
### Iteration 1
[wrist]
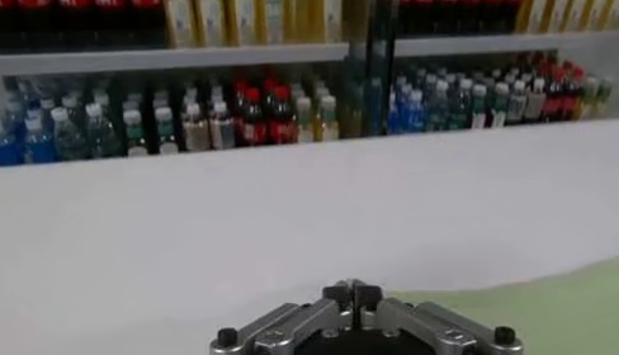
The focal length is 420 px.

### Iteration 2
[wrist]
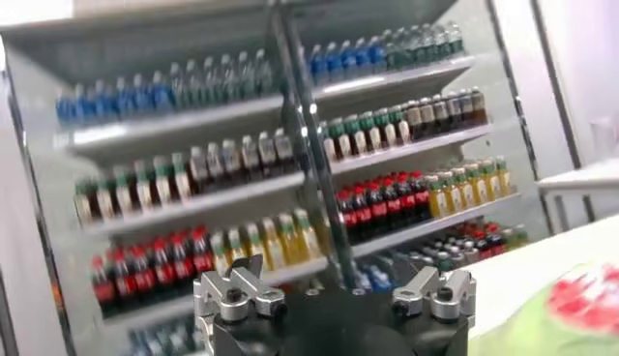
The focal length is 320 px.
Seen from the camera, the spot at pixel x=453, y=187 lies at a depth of 145.8 centimeters.
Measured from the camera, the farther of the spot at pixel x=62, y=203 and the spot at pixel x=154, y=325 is the spot at pixel x=154, y=325.
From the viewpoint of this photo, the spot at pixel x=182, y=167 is 127.1 centimeters away.
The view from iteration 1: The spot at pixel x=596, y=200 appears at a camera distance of 32.6 centimeters.
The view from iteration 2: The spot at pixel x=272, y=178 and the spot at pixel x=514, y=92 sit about 115.7 centimeters from each other.
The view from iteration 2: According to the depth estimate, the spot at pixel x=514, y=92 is 143.0 centimeters from the camera.
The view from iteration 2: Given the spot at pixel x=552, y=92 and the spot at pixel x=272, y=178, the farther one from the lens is the spot at pixel x=552, y=92.
